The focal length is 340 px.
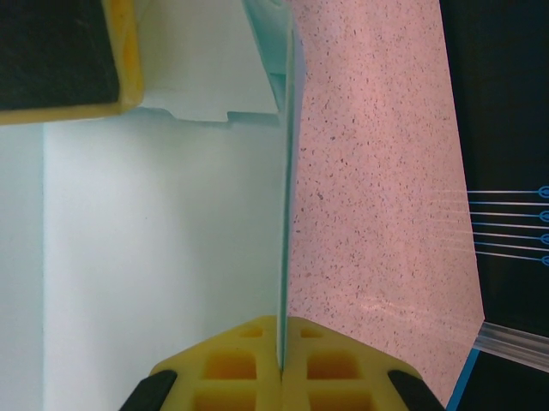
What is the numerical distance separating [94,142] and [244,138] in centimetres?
8.2

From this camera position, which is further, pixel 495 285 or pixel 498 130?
pixel 495 285

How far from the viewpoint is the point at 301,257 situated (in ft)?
0.793

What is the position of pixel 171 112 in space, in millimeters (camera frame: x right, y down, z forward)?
(-53, -49, 170)

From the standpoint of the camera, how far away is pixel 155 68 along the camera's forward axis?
0.163 m

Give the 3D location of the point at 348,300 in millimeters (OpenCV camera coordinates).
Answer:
(62, 79, 287)

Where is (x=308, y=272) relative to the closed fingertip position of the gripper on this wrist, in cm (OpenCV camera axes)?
(2.3, 1.3, 15.6)

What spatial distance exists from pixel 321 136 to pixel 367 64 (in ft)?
0.298

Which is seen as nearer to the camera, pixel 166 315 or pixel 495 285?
pixel 166 315

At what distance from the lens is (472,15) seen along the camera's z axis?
0.390 metres

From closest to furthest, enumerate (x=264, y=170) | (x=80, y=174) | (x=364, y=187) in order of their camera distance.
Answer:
(x=80, y=174) < (x=264, y=170) < (x=364, y=187)

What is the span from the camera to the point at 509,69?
0.392 metres

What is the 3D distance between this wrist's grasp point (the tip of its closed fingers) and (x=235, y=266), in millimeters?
98

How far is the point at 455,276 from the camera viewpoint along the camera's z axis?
0.458 metres

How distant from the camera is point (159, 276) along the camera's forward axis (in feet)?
0.541

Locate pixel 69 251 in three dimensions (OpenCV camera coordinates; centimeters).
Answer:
(-8.7, 1.8, 14.1)

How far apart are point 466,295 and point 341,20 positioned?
43.1 cm

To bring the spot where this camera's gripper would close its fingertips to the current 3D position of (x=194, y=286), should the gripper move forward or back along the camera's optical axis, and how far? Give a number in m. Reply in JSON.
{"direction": "forward", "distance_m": 0.081}

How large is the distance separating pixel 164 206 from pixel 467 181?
18.36 inches

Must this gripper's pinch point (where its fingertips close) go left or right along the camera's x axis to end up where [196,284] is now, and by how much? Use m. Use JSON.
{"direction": "left", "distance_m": 0.042}

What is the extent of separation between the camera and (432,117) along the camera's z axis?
1.250ft

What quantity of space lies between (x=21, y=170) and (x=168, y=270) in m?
0.075

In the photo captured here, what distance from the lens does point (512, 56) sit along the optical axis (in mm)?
385

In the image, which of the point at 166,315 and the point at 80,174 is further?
the point at 166,315

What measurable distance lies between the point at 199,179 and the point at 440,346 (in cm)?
41.2

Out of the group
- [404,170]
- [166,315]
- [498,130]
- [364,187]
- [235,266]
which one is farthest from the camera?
[498,130]

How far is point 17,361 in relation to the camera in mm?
132
